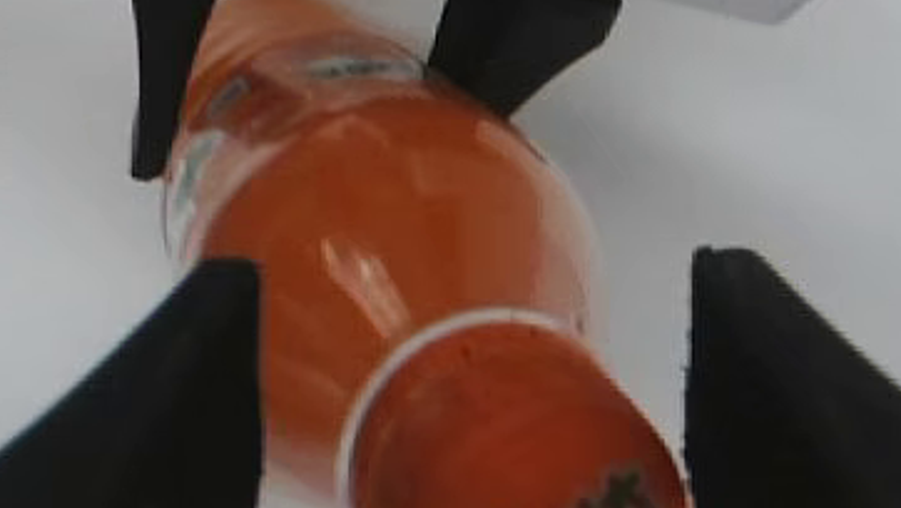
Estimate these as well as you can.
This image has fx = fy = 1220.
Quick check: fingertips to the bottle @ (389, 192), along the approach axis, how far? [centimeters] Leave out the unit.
2.8
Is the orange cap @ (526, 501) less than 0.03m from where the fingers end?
yes
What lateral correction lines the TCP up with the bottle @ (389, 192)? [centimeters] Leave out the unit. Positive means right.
-1.1
